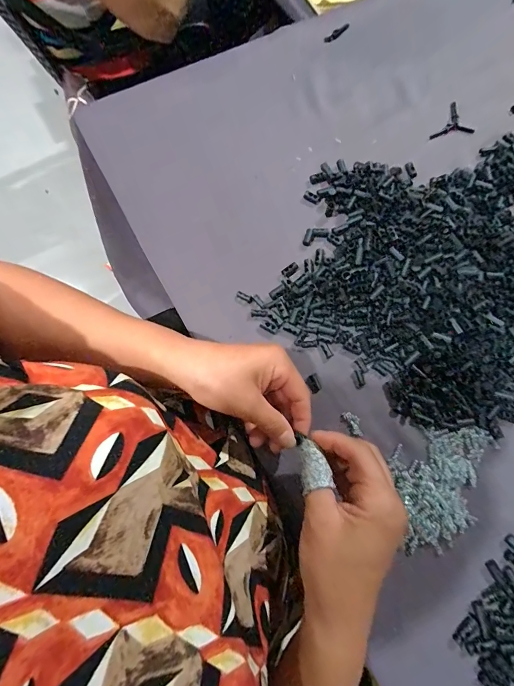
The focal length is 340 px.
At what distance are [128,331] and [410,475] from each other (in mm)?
293

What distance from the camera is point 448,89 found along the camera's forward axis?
0.453 m

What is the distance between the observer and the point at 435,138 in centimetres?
44.3

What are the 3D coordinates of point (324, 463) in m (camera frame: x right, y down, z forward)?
(0.052, 0.093, 0.262)

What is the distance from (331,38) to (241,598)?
0.665m

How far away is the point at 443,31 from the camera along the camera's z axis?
1.570ft

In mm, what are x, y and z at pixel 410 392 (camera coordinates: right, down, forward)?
(155, 50, 342)

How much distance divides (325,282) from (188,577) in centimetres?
28.7

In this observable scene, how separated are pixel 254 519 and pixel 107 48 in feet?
2.443

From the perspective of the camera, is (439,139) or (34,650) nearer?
(34,650)

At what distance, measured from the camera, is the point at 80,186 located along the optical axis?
1018 mm

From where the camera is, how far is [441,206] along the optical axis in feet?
1.268

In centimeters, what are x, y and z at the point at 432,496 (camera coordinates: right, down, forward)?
(16.4, 14.3, 31.7)

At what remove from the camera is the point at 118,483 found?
0.624 ft

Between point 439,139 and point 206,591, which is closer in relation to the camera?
point 206,591

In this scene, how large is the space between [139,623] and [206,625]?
0.039 metres

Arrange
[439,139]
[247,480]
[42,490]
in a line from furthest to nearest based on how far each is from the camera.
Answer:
[439,139], [247,480], [42,490]

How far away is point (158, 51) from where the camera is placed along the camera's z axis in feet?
1.936

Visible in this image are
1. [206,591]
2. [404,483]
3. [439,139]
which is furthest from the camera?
[439,139]

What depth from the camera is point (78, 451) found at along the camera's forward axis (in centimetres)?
18.6

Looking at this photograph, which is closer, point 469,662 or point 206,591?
point 206,591

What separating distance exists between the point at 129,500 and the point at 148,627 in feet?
0.204

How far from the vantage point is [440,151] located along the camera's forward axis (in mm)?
441
